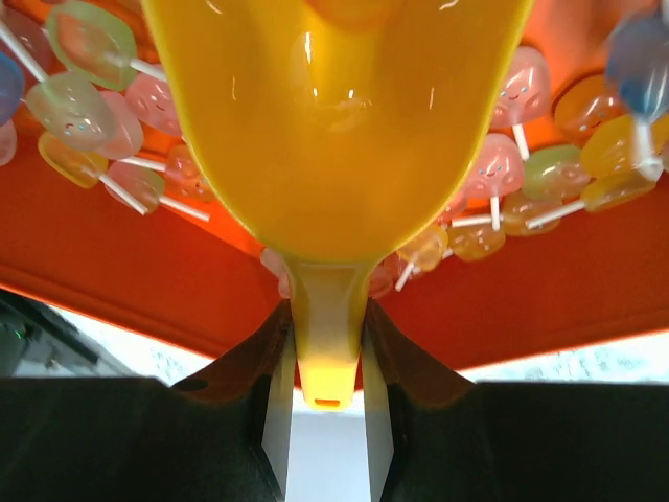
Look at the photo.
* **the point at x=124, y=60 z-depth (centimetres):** 11.0
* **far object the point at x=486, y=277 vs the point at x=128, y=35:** point at x=486, y=277
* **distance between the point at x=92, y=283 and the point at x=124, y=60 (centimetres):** 7.9
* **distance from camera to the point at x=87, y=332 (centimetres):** 31.6
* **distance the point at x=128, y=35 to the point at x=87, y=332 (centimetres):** 27.5
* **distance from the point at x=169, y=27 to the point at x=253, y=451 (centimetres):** 7.1
